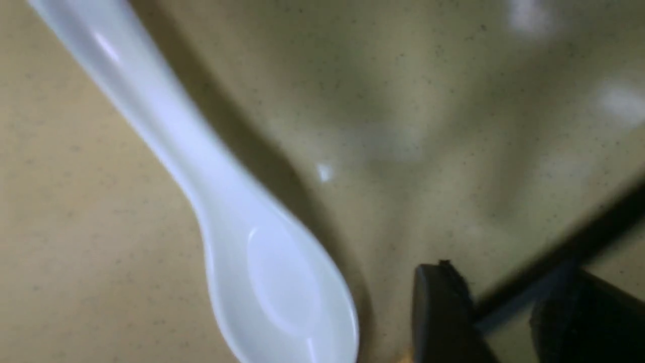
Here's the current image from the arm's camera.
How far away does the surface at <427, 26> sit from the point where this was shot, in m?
around 0.146 m
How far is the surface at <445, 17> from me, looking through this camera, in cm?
around 14.5 cm
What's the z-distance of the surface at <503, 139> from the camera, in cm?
around 15.0 cm
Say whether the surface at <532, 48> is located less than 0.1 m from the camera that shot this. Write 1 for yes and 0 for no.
0
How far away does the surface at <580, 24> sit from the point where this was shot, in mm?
around 142 mm
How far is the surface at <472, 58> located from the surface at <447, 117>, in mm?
around 20 mm
